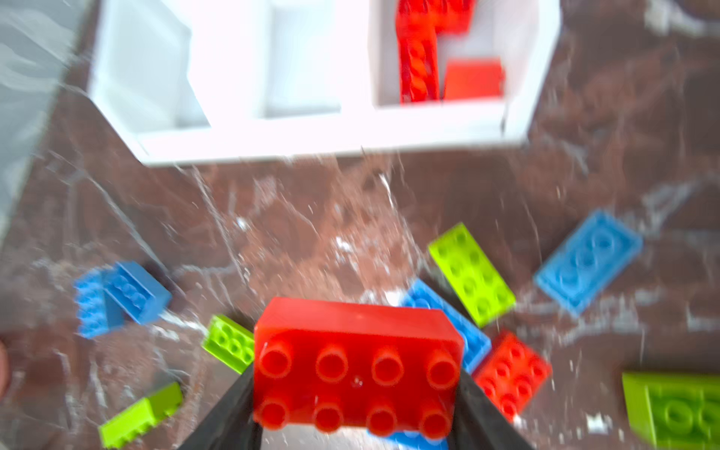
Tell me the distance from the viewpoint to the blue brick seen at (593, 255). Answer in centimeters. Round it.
18
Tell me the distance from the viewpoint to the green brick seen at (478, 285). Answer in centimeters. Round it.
19
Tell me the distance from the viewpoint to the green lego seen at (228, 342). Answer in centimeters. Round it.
24
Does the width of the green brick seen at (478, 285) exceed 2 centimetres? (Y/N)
Y
